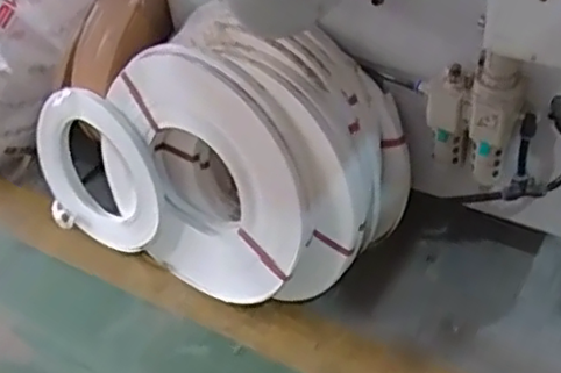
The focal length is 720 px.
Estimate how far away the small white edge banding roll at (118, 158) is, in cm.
126.3
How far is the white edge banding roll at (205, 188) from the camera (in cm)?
110.1
